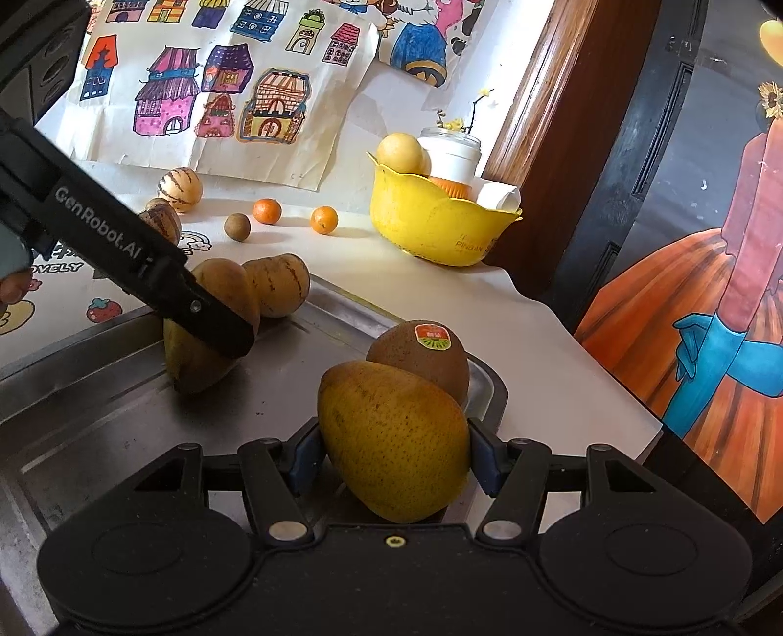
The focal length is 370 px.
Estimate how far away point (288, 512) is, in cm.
6.1
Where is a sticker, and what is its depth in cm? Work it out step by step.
Position in the image: (433, 336)
Opposite edges: (416, 337), (449, 337)
Apparent span = 449 - 416 = 33 px
Physical span: about 1.7 cm
Depth = focal length * physical span / apparent span = 370 * 1.7 / 33 = 19.1 cm
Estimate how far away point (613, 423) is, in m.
0.284
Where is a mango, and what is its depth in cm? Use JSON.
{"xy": [395, 433], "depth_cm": 10.9}
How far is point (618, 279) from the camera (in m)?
0.580
